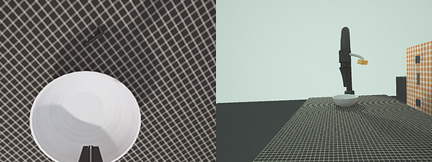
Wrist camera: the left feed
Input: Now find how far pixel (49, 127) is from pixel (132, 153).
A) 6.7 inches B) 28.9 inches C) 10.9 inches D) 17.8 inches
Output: A)
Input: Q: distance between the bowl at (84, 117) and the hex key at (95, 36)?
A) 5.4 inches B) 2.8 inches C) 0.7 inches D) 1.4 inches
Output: A)
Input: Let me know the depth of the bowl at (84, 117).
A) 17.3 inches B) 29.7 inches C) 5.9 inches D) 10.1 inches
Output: D)
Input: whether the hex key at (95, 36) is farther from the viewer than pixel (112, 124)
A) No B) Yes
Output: A)
